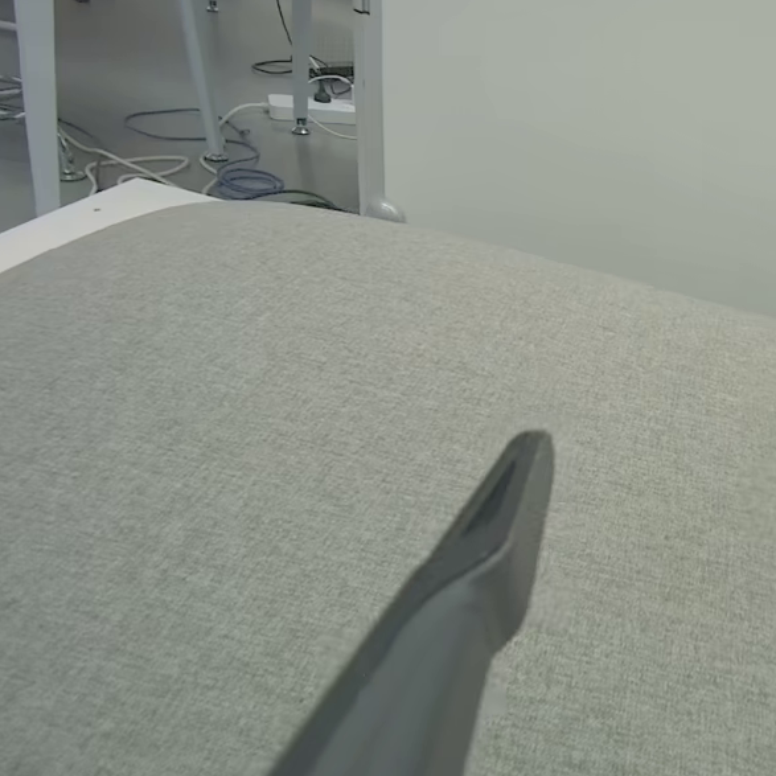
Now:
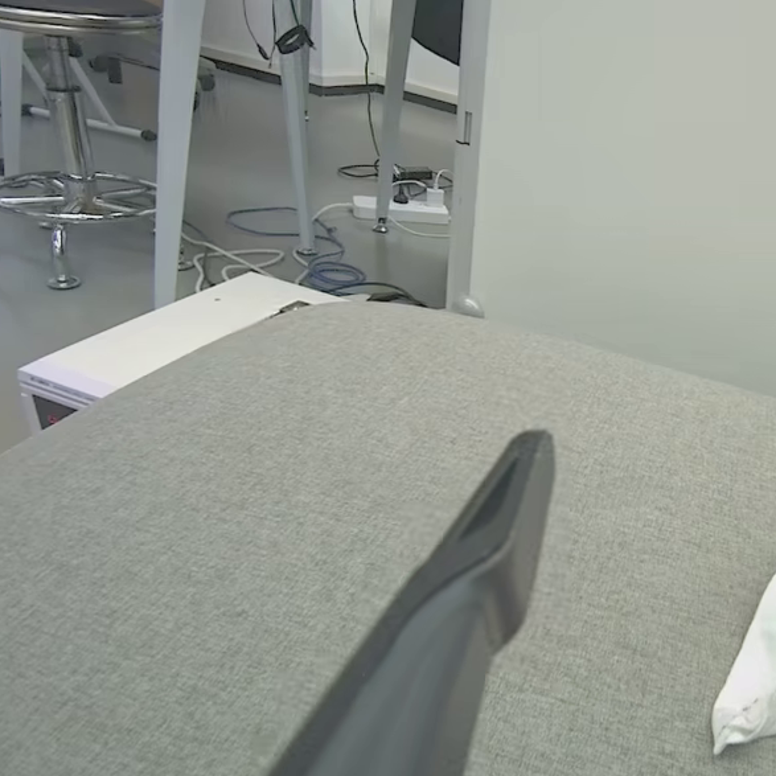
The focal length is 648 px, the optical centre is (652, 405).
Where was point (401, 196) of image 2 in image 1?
[322, 94]
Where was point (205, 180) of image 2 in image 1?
[97, 80]
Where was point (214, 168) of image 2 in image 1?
[108, 66]
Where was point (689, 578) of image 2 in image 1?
[614, 529]
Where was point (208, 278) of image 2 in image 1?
[100, 189]
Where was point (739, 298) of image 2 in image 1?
[690, 195]
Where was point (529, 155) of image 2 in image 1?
[440, 25]
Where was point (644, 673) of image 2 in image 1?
[551, 657]
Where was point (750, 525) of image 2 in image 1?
[692, 459]
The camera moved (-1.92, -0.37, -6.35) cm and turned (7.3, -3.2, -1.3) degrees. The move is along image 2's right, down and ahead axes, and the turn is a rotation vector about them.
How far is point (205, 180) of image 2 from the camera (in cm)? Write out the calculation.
Match in image 1: (97, 80)
Lens distortion: too large to triangulate
Depth by eye ≈ 164.9 cm
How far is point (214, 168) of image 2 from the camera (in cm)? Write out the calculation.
Match in image 1: (108, 66)
Lens distortion: too large to triangulate
Depth by eye ≈ 173.0 cm
